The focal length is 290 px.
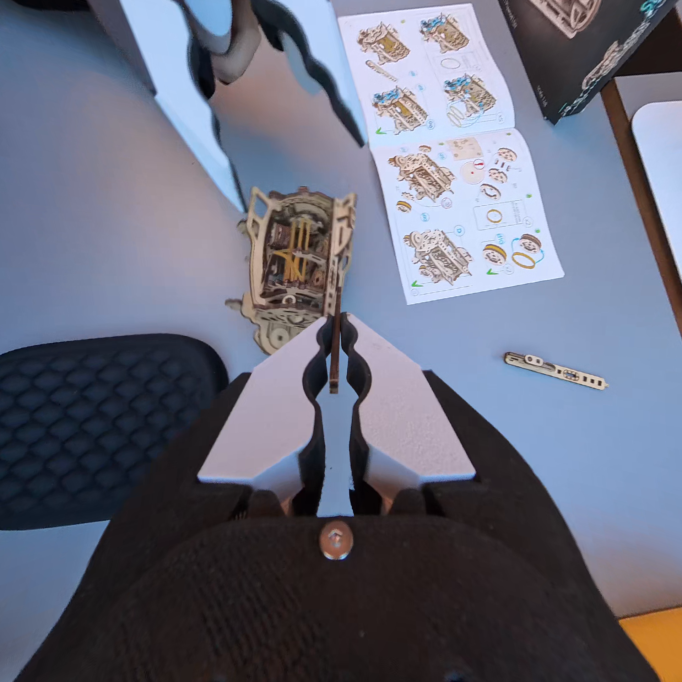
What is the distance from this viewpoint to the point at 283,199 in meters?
0.178

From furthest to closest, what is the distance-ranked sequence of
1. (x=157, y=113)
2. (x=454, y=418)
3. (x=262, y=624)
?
(x=157, y=113), (x=454, y=418), (x=262, y=624)

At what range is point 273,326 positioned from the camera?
7.43 inches

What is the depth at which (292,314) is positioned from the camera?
0.579 ft

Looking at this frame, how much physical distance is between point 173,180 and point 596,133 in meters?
0.399

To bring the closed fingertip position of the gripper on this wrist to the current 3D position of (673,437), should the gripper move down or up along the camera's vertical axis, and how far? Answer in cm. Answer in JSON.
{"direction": "down", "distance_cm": 9.1}

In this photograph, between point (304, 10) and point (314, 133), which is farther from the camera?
point (314, 133)

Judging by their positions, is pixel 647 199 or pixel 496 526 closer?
pixel 496 526

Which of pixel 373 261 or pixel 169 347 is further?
pixel 373 261

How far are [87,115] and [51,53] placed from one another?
0.261ft

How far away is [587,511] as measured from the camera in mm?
218

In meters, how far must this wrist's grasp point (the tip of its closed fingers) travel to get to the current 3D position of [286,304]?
0.036

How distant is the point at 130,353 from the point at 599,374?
0.367m

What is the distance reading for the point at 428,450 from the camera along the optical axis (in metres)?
0.070

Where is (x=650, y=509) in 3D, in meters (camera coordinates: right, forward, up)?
(0.237, 0.220, -0.130)

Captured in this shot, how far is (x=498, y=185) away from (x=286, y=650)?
0.322m

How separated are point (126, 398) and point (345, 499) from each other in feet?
0.573

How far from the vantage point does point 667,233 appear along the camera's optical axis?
10.09 inches

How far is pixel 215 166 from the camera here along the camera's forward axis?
15.9cm

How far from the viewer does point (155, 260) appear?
0.240 metres

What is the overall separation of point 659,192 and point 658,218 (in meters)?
0.023

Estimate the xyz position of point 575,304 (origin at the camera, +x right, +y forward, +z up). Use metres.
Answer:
(0.202, 0.246, 0.031)

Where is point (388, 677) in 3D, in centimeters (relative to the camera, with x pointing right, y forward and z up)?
(0.6, 3.7, -4.3)

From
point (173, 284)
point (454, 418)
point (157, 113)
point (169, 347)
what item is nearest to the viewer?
point (454, 418)

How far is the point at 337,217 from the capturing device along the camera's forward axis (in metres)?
0.172

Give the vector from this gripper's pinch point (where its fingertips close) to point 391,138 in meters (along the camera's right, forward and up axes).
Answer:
(0.048, 0.111, 0.174)

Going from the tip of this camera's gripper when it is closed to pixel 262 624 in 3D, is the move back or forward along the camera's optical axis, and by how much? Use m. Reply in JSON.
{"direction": "back", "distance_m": 0.112}
